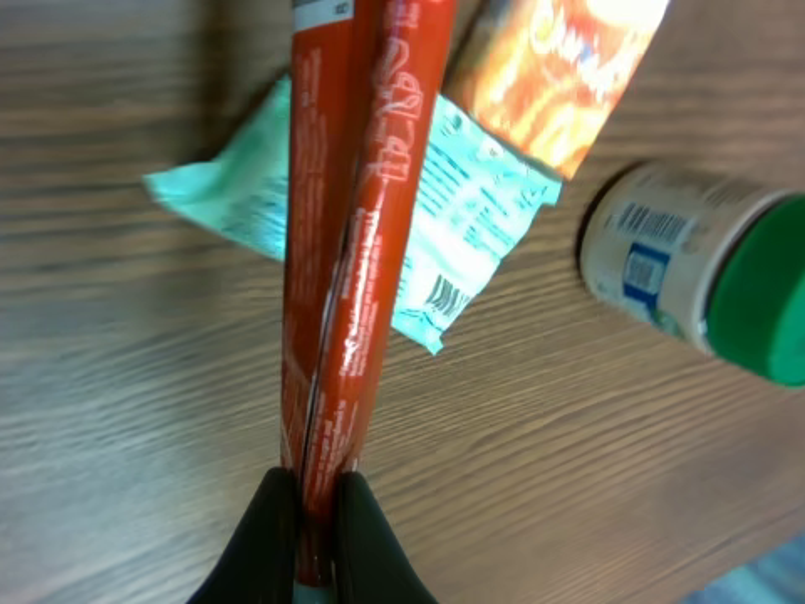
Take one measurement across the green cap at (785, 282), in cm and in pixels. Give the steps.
Actual span ≈ 6.4 cm
Edges: (785, 198), (785, 385)
Span in the image = 385 − 198 = 187 px
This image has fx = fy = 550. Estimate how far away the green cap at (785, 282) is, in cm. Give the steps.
Depth = focal length × actual span / span in the image = 550 × 6.4 / 187 = 18.8 cm
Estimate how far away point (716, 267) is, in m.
0.188
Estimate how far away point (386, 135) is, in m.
0.078
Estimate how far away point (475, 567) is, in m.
0.316
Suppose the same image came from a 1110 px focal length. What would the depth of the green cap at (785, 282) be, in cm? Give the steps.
Depth = focal length × actual span / span in the image = 1110 × 6.4 / 187 = 38.0 cm
